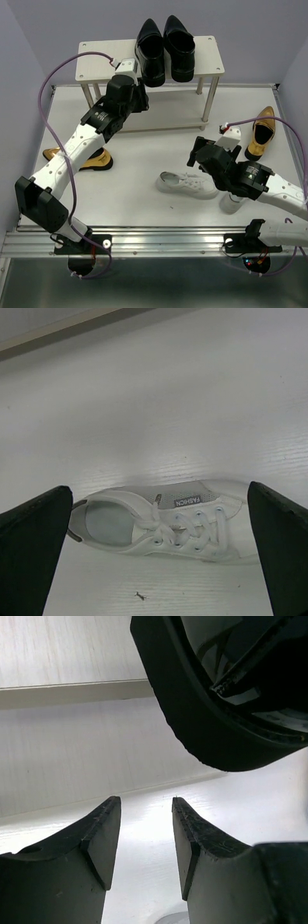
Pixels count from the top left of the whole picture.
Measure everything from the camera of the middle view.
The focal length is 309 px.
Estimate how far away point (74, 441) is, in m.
0.411
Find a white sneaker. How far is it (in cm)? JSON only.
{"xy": [168, 524], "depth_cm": 28.6}
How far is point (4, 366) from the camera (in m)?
0.461
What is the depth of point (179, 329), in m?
0.397
